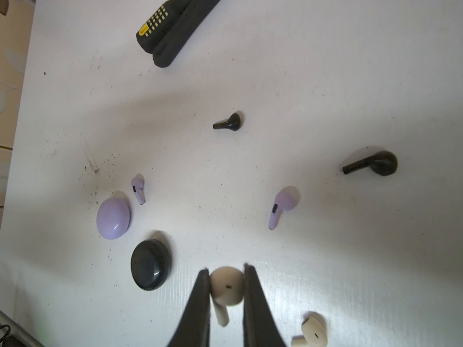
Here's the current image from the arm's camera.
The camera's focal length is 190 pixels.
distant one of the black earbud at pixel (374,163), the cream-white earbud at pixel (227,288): the black earbud
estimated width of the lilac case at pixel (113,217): 4.5 cm
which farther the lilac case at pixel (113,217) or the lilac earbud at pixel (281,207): the lilac case
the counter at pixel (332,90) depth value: 16.4 cm
